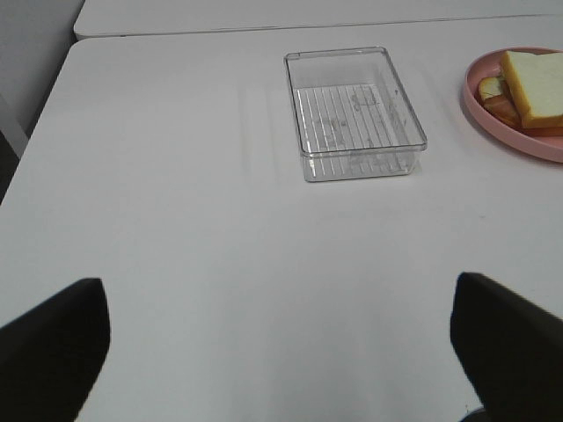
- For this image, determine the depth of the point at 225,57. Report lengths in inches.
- Roughly 25.4 inches from the viewpoint.
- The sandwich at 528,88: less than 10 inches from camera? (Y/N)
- N
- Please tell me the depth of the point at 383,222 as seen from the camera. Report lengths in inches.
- Estimated at 17.3 inches.
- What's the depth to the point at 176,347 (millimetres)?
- Its depth is about 359 millimetres.
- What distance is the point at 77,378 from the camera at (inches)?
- 4.1 inches from the camera.
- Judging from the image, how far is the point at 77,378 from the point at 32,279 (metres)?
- 0.354 metres
